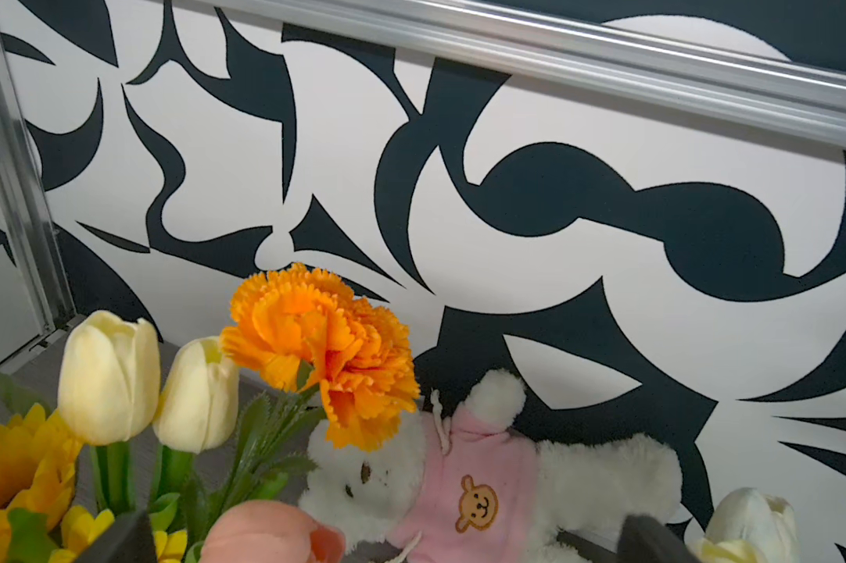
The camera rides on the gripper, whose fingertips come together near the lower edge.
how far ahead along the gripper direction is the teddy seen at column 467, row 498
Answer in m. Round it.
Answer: 0.23 m
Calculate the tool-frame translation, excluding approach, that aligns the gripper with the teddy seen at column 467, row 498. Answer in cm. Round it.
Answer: 4 cm right, then 27 cm down
